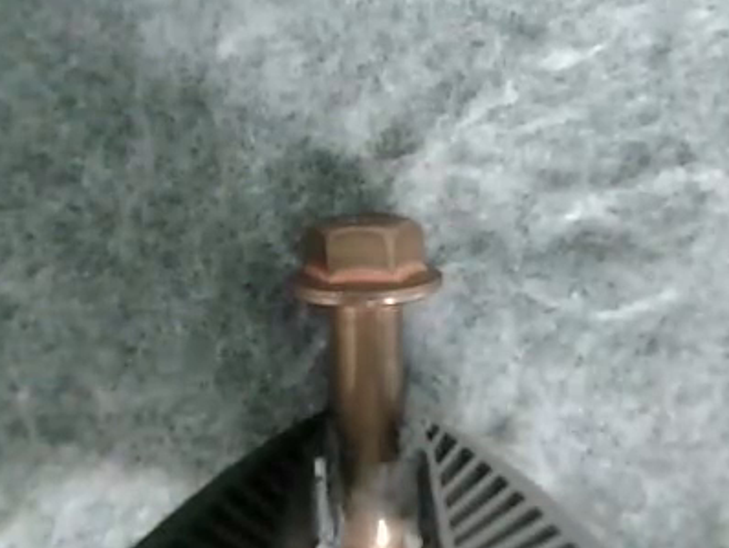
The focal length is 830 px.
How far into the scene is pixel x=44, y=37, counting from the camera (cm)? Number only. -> 10.0
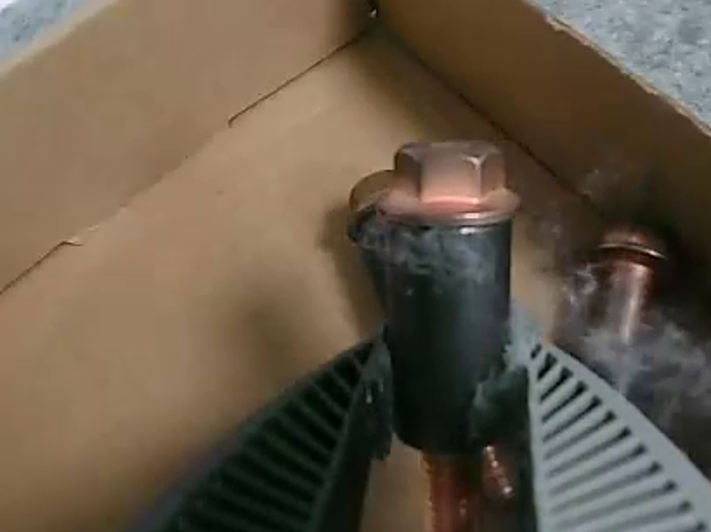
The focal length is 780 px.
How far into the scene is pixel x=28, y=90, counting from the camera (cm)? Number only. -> 17.4
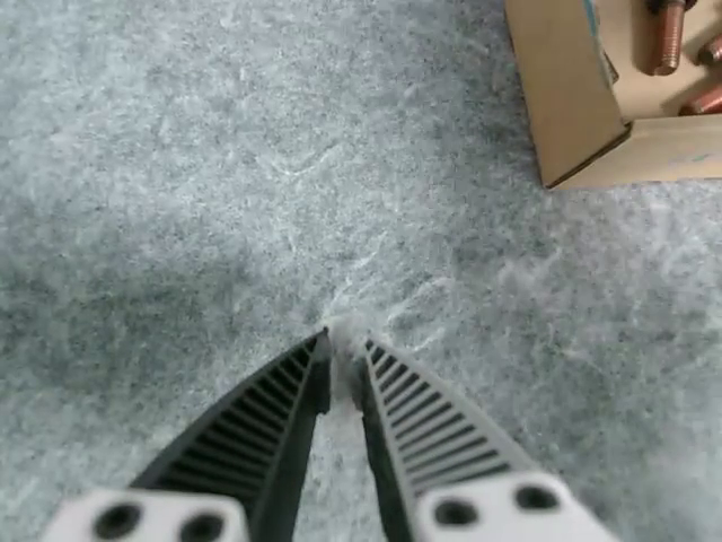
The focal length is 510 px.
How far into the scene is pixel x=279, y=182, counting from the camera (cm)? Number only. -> 18.0
